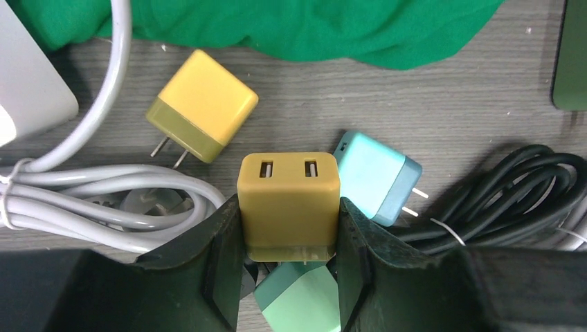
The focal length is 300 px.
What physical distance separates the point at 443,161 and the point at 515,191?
0.140 ft

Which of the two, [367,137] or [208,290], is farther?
[367,137]

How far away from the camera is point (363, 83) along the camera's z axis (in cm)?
18.1

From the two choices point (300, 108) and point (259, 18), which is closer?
point (259, 18)

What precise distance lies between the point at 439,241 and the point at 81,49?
0.749 feet

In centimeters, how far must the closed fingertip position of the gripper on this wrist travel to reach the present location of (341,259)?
4.3

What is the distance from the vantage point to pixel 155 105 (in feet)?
0.478

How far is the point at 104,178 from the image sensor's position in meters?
0.145

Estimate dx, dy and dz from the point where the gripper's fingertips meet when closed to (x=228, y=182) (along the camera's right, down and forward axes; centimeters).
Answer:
(-3.7, -0.9, 3.1)

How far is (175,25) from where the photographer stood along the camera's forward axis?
0.143 metres

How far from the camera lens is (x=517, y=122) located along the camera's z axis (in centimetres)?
19.7

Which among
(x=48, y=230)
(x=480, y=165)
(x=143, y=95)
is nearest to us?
(x=48, y=230)

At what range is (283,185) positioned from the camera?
0.377 feet

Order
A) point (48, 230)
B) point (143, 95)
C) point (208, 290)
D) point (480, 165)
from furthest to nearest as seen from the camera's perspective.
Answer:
1. point (480, 165)
2. point (143, 95)
3. point (48, 230)
4. point (208, 290)

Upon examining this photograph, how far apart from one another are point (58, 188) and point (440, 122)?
21.6 cm

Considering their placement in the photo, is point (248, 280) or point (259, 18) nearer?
point (259, 18)

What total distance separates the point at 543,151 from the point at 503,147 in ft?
0.070

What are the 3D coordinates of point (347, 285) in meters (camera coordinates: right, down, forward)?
(0.019, 0.041, 0.103)

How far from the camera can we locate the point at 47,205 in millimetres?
130

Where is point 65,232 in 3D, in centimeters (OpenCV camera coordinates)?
(-10.2, 2.9, 13.3)

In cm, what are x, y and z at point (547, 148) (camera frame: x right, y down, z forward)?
(15.8, -1.2, 18.3)

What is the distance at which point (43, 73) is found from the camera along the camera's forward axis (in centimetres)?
13.4

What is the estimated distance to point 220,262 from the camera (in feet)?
0.307

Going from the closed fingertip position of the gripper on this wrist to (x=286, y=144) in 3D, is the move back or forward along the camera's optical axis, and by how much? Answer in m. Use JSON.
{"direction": "forward", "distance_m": 0.032}

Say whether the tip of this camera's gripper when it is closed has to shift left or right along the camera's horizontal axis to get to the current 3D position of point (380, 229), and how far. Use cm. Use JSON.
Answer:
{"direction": "right", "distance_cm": 3.2}

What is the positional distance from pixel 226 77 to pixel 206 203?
0.208 feet

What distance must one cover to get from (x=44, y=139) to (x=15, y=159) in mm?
19
